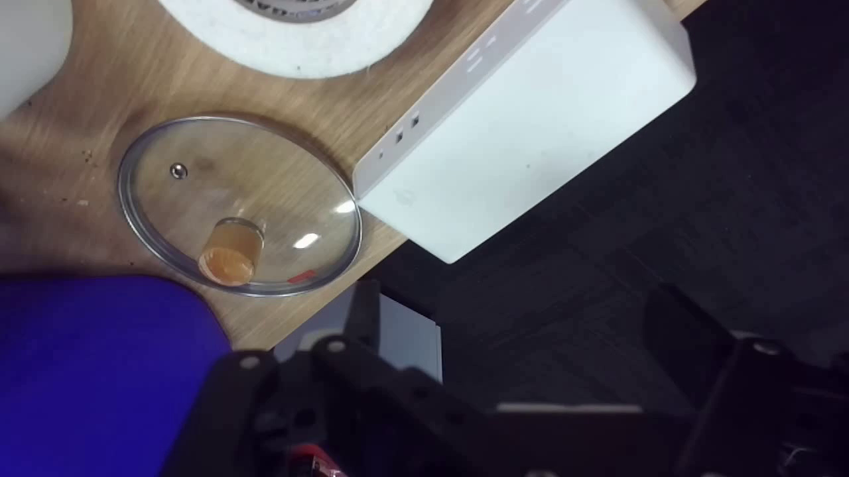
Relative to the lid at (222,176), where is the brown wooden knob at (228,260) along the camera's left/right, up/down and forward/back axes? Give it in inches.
right: 0.6 inches, down: 2.2 inches, back: 1.0 inches

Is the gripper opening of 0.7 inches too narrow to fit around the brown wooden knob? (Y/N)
Y

